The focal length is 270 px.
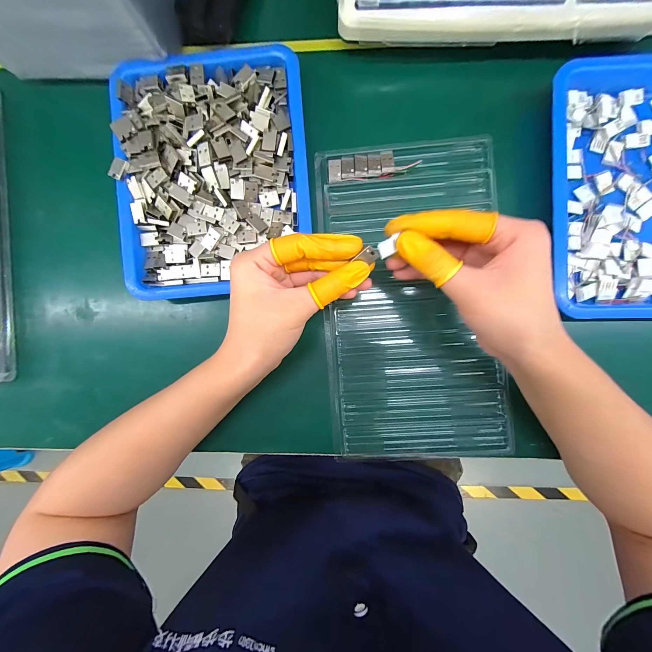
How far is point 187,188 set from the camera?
0.817 feet

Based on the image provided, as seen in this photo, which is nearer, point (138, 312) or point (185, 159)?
point (185, 159)

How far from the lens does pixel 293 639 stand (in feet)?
0.603

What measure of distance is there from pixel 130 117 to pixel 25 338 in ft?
0.812

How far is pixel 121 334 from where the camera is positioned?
27.7 centimetres

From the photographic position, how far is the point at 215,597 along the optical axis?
0.646ft

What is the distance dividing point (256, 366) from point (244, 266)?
2.70 inches

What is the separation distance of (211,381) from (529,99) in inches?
14.77

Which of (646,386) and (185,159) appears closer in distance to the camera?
(185,159)

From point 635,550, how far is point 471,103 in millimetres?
419

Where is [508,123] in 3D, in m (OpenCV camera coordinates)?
(0.179, -0.199, 0.269)

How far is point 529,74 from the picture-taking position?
9.83 inches

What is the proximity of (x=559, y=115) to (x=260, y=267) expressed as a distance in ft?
0.922

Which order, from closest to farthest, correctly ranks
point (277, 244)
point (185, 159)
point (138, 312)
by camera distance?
point (277, 244) < point (185, 159) < point (138, 312)

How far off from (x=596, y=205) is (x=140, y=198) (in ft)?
1.330

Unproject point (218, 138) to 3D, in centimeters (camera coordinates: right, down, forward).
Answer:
(-9.5, -16.5, 24.1)

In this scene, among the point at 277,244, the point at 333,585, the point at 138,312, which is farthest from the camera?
the point at 138,312

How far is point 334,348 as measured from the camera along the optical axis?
0.263m

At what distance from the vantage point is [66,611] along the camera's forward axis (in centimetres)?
16.6

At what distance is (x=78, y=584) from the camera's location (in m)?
0.180

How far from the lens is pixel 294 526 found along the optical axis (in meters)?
0.266

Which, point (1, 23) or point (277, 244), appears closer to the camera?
point (277, 244)

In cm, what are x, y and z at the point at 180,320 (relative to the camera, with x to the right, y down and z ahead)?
(-14.5, -0.5, 27.3)
